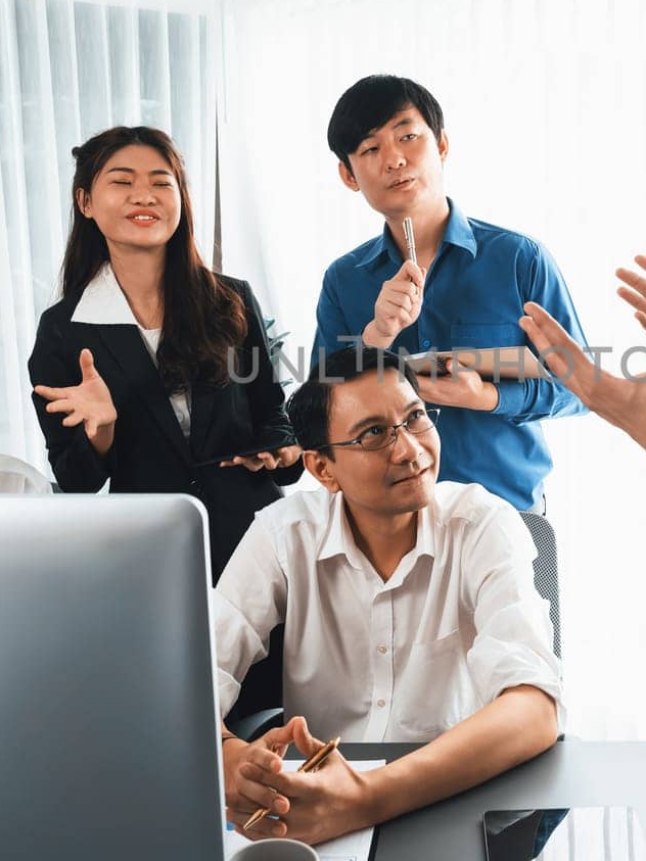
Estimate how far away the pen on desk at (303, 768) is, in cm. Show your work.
Endpoints: (243, 829), (339, 739)
Real span ≈ 14.6 cm
Apparent span = √((339 - 243)² + (829 - 739)²) = 132 px
Focal length ≈ 1020 px
Distance = focal length × real span / apparent span = 1020 × 14.6 / 132 = 112.8 cm
